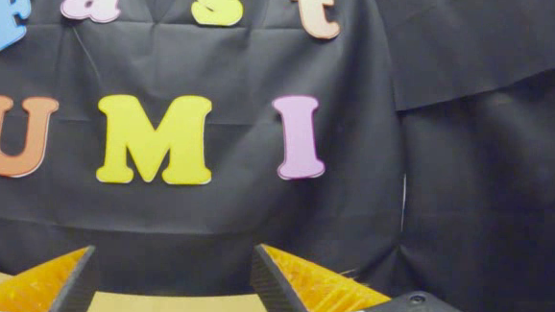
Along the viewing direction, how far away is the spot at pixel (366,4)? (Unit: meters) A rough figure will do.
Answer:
1.15 m
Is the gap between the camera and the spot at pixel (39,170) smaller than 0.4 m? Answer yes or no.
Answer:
no
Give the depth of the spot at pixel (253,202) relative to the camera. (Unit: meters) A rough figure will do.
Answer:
0.95 m
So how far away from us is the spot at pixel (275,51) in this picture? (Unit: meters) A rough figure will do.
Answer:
1.06 m
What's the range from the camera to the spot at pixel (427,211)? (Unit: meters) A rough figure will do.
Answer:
0.96 m
